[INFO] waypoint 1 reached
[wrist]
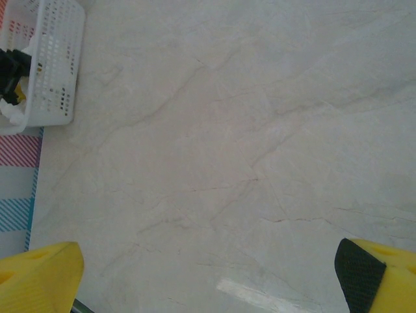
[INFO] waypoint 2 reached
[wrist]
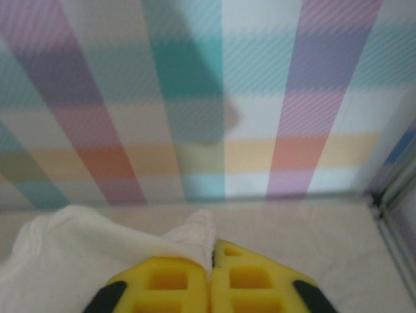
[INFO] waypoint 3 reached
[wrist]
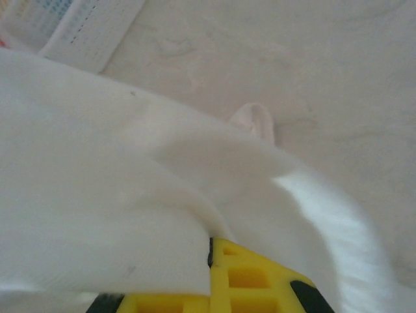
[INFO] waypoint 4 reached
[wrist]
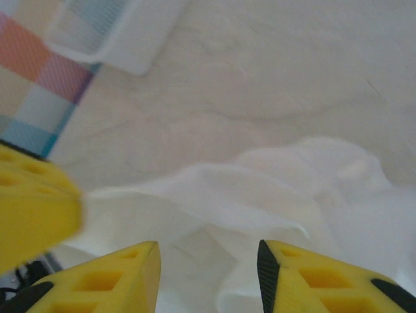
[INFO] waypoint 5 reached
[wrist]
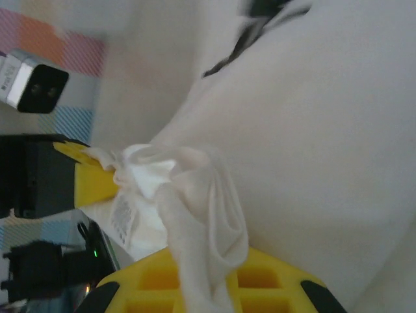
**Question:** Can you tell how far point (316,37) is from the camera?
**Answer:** I'd say 17.1 centimeters.

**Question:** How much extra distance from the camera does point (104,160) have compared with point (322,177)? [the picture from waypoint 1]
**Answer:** About 23.0 centimeters.

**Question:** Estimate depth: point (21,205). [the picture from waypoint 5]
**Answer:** Approximately 19.9 centimeters.

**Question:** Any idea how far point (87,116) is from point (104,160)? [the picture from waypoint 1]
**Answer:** roughly 12.6 centimeters

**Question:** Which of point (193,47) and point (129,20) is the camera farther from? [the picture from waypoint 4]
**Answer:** point (193,47)

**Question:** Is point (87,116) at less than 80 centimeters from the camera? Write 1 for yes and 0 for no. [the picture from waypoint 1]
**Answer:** 1

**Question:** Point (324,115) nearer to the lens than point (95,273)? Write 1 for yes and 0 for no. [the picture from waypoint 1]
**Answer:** 1

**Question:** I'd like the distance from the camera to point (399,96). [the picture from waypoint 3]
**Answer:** It's about 23.0 centimeters away.

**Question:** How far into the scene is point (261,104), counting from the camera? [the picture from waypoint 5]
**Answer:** It's 20.0 centimeters away.

